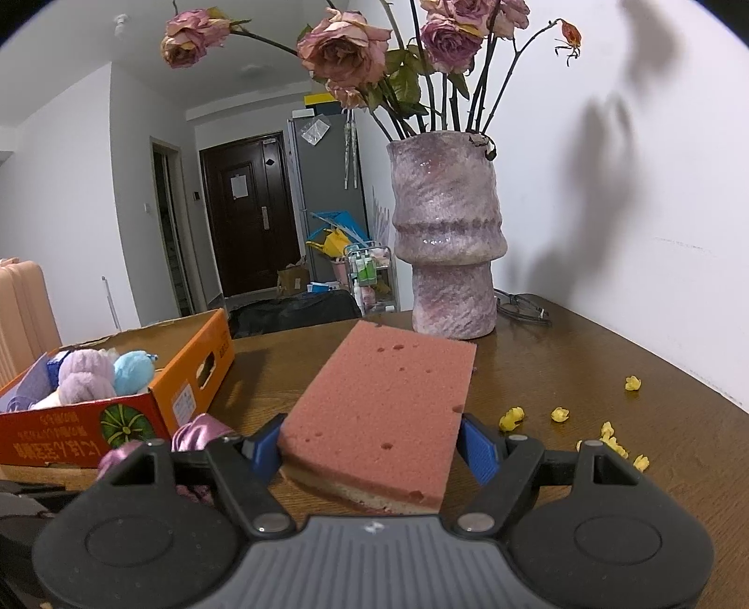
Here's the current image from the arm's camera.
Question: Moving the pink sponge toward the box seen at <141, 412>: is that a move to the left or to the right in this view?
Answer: left

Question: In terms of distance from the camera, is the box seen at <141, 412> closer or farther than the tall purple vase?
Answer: closer

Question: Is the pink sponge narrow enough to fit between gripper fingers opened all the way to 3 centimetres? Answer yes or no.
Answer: no

